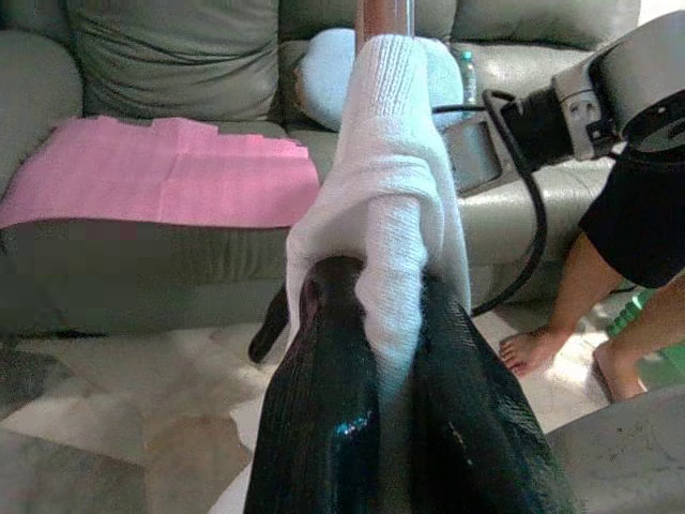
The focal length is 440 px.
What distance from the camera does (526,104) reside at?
0.305m

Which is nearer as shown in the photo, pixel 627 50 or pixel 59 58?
pixel 627 50

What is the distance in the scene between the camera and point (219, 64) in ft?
3.683

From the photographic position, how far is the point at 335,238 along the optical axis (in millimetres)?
82

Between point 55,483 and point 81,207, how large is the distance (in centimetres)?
52.2

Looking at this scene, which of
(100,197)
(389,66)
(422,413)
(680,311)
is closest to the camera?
(422,413)

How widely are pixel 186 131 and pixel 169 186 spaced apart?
23.1cm

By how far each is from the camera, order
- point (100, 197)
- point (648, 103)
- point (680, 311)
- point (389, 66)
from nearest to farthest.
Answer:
point (389, 66) < point (648, 103) < point (100, 197) < point (680, 311)

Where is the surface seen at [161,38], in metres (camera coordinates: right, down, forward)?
(-0.449, -0.534, 1.047)

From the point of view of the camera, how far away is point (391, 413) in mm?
63

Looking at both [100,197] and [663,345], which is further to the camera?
[663,345]

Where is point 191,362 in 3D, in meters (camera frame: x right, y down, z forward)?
(-0.357, 0.248, 0.998)

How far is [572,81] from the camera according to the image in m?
0.285

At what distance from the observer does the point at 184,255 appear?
2.733ft

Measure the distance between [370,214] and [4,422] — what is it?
1.101 meters

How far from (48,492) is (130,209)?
0.546 meters

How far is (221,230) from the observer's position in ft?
2.636

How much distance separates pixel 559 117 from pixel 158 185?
0.740 meters

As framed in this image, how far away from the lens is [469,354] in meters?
0.061

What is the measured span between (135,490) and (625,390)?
1.194m

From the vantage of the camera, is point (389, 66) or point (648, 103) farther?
point (648, 103)

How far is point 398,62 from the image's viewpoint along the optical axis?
82 millimetres

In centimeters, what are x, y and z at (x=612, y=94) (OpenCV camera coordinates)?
(17.4, -10.4, 27.5)
